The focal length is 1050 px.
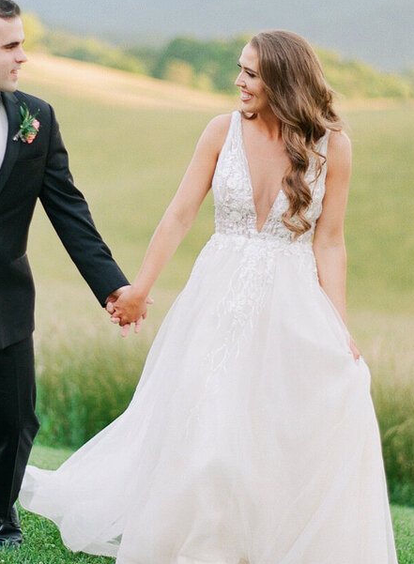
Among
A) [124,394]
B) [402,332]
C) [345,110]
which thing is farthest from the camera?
[345,110]

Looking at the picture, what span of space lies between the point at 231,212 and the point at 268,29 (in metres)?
0.84

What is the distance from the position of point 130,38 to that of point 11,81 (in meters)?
65.4

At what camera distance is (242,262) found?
14.8ft

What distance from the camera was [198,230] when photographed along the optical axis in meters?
23.2

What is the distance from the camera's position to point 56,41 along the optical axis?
213 ft

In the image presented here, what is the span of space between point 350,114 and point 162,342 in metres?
28.4

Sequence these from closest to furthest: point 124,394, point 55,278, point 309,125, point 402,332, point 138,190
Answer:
point 309,125
point 124,394
point 402,332
point 55,278
point 138,190

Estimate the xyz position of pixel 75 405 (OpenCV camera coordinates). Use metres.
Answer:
(-1.08, 1.02, 8.67)

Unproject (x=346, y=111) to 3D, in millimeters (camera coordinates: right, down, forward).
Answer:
(4698, -5738, 35071)

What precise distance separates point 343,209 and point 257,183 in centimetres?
41

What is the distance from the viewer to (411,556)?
5465 millimetres

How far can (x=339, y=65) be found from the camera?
5822 centimetres

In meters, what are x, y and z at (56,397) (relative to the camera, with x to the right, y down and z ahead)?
(-1.26, 0.96, 8.81)

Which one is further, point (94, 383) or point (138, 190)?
point (138, 190)

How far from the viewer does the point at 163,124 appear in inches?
1212

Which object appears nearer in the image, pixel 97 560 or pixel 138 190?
pixel 97 560

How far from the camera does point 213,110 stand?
121 feet

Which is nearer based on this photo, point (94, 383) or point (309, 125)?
point (309, 125)

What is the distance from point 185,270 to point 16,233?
17035 millimetres

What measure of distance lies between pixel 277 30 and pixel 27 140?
117 centimetres

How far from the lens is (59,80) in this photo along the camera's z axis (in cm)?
3796

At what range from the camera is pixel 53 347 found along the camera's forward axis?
9.01 m
